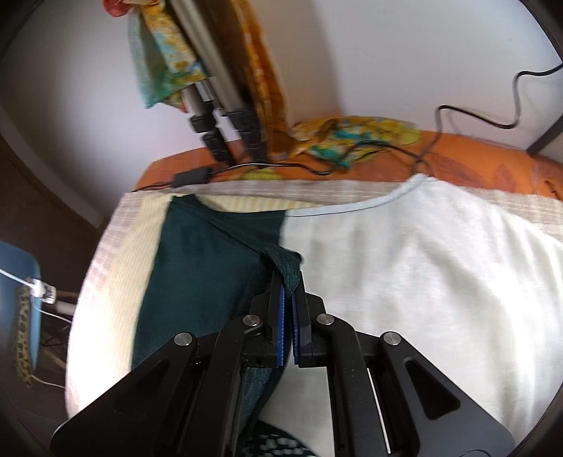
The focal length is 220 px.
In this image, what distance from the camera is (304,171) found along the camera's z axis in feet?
0.668

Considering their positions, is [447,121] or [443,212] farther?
[447,121]

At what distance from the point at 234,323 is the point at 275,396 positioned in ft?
0.262

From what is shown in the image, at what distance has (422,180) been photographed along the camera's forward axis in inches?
5.75

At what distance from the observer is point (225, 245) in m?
0.175

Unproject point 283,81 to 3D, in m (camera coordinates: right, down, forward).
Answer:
(0.002, -0.148, 0.187)

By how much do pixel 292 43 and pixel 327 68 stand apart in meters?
0.043

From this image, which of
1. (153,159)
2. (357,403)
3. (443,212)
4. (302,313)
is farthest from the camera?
(153,159)

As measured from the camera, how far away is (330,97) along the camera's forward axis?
0.633 ft

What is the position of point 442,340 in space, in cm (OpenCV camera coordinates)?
(9.8, 7.0, 9.0)

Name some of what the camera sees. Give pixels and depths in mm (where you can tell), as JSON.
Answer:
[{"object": "power adapter", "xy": [192, 176], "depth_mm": 262}, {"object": "blue chair", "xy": [18, 299]}]

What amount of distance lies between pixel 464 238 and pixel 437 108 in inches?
5.34

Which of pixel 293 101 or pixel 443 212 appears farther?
pixel 293 101

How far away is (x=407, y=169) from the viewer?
0.165 m

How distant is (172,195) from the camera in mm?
254

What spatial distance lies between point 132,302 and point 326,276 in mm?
212

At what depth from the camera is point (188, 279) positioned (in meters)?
0.172

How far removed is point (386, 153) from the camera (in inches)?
7.18
